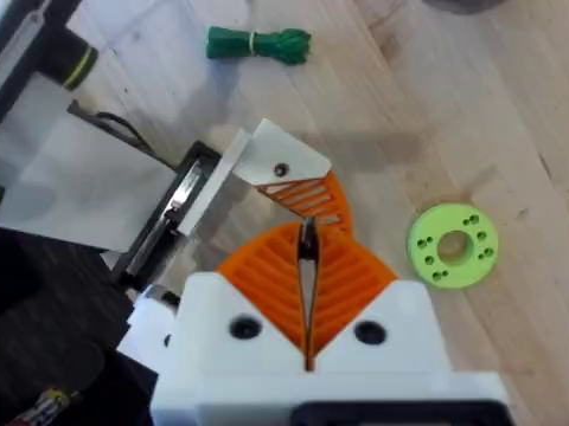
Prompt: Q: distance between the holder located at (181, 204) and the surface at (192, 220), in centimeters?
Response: 1.1 cm

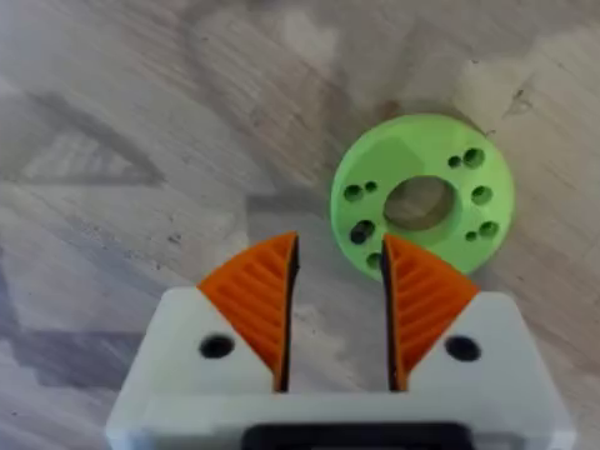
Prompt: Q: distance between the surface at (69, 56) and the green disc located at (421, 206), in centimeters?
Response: 18.4 cm

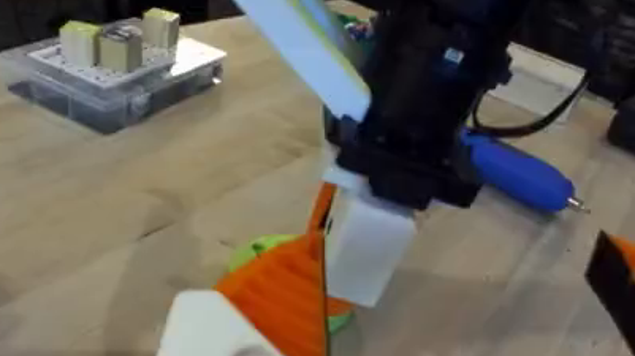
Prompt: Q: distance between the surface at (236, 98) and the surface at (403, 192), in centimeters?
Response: 42.1 cm

